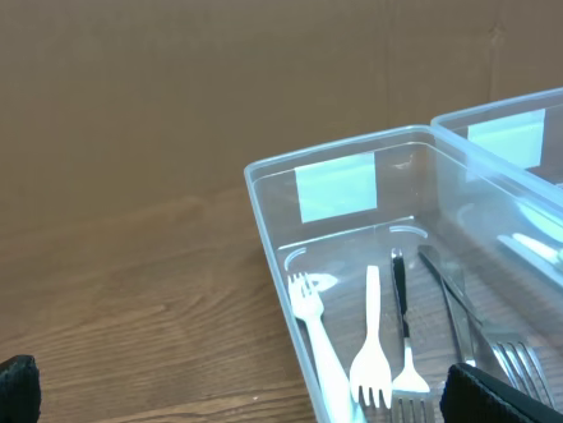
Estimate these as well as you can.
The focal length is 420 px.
forward reach from the gripper tips to the white plastic utensil seen at (372, 377): 135 millimeters.
Up or down in image to aim the fingers at the white plastic utensil seen at (372, 377): Down.
the white plastic utensil seen at (372, 377) L-R distance from jaws: Right by 87 millimeters.
